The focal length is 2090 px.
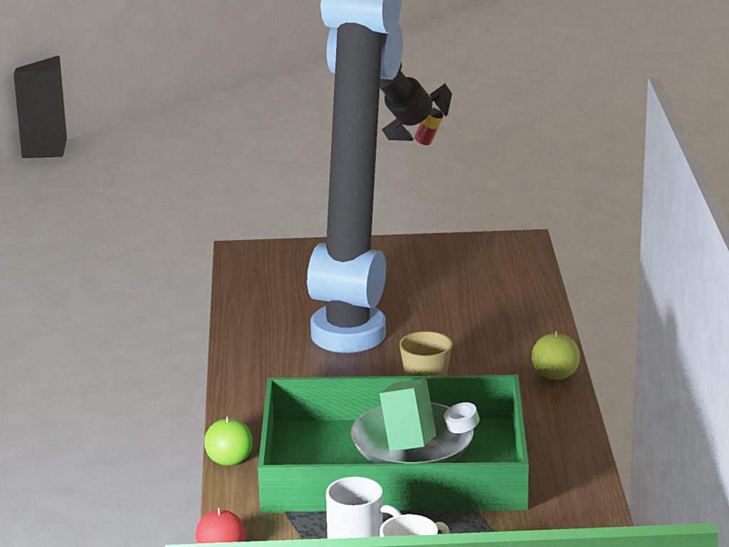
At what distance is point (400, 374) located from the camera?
3334 millimetres

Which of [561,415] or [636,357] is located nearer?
[561,415]

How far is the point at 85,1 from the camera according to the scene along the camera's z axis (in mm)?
5803

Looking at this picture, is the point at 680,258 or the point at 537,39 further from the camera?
the point at 537,39

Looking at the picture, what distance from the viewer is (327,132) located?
19.433ft

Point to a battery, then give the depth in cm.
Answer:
(428, 127), 368.8 cm

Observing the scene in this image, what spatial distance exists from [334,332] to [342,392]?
0.227 metres

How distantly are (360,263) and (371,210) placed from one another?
0.292 ft

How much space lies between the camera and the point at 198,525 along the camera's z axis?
286.2cm

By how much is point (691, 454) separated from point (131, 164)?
2.672 metres

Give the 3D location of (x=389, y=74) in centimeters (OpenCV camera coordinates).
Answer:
(4.1, -33.0, 347.4)

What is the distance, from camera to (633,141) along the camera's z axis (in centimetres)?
582.5

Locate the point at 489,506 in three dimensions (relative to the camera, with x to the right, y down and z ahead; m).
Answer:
(0.177, 0.331, 2.969)

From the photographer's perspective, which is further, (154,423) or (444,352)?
(154,423)

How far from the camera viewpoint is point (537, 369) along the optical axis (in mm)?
3293

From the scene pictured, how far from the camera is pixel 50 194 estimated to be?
5.576 m

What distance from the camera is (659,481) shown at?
12.260ft

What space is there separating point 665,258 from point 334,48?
677 mm
